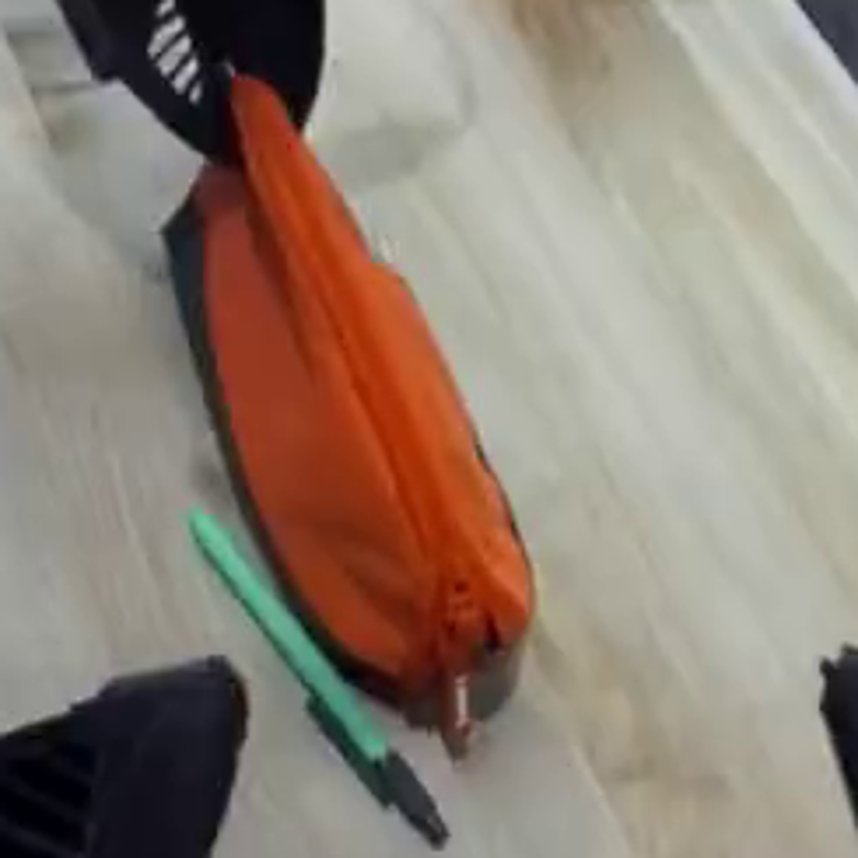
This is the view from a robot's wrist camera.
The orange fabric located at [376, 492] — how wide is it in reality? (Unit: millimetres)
76 millimetres
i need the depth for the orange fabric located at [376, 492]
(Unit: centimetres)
38.6 centimetres
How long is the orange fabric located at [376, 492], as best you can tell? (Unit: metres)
0.192 metres
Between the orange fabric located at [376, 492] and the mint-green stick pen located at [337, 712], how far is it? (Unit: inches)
3.3 inches
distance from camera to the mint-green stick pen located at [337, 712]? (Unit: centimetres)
42.7 centimetres
